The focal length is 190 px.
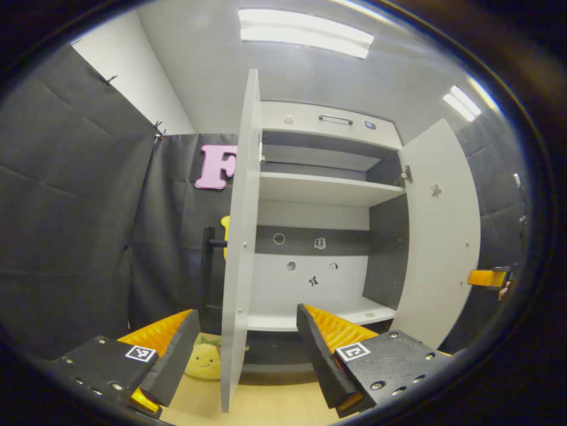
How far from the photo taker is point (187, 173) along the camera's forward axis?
33.56 inches

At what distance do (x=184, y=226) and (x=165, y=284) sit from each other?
333mm

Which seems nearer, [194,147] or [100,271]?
[100,271]

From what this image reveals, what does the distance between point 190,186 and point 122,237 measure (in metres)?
0.469

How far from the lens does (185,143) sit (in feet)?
2.965

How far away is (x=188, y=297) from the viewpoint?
2.305 feet

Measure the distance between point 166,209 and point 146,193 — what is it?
0.170 metres

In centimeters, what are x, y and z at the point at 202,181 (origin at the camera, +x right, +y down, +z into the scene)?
(-39.3, -18.0, 85.2)

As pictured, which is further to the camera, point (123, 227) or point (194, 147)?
point (194, 147)

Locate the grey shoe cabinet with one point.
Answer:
(324, 189)

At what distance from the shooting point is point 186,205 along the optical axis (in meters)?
0.808

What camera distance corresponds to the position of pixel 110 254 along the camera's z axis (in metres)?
0.622

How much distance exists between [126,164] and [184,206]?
476 millimetres

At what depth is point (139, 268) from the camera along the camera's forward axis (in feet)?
2.199

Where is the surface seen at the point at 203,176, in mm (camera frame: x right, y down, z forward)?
(-390, -208, 859)

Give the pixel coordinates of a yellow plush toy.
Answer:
[203,361]

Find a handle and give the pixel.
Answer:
(336, 118)

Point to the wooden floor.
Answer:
[271,408]

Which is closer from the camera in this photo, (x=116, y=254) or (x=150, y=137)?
(x=116, y=254)

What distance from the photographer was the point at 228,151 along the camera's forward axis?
35.95 inches

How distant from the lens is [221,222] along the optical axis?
32.36 inches
